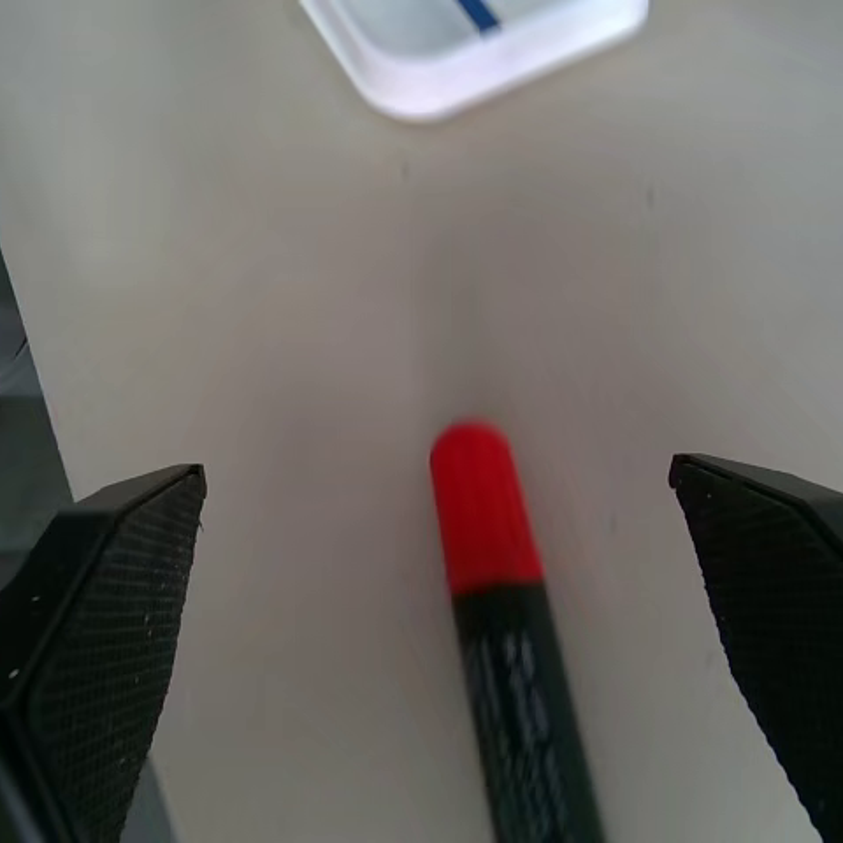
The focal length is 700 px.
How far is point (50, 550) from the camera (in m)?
0.069
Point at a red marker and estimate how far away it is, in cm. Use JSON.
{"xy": [533, 763], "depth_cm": 11.8}
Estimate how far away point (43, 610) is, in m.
0.061
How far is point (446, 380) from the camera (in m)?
0.160
